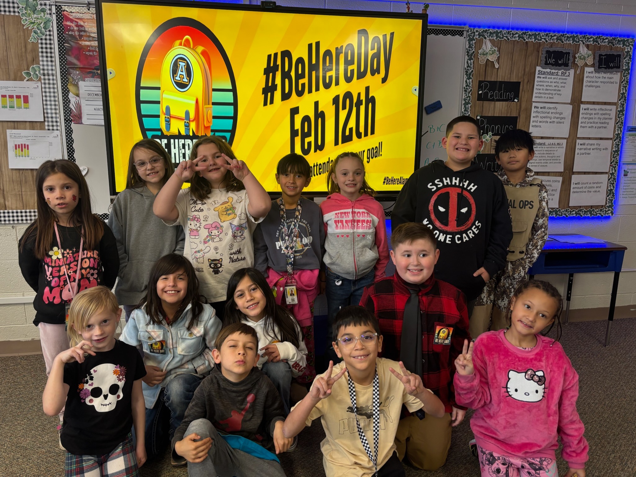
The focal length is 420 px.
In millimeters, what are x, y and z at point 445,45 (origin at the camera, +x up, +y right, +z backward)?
(1372, 908, -2998)

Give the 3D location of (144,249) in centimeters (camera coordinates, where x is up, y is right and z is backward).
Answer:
(-6, -88, -213)

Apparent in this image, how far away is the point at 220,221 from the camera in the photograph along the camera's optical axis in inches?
81.6

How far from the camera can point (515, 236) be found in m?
2.43

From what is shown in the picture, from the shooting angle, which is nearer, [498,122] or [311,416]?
[311,416]

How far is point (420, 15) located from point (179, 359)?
2509mm

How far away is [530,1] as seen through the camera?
309 cm

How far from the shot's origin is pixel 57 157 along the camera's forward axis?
107 inches

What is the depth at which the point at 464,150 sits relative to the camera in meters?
2.14

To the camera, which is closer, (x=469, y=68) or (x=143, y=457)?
(x=143, y=457)

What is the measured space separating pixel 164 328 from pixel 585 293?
3434mm

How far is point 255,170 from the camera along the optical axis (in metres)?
2.81

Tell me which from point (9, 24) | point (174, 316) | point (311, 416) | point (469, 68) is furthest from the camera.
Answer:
point (469, 68)

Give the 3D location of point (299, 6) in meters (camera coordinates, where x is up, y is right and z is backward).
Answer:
(1.55, -0.13, -2.82)

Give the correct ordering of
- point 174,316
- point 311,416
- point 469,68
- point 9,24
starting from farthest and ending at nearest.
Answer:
point 469,68, point 9,24, point 174,316, point 311,416

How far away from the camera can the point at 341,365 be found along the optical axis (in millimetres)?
1516

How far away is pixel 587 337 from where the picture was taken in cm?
320

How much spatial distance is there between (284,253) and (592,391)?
6.38ft

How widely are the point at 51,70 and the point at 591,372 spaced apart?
12.8 ft

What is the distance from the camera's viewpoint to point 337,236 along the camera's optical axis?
2.28 metres

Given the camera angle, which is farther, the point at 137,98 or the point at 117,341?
the point at 137,98

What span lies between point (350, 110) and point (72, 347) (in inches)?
83.8

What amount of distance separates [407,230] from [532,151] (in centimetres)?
120
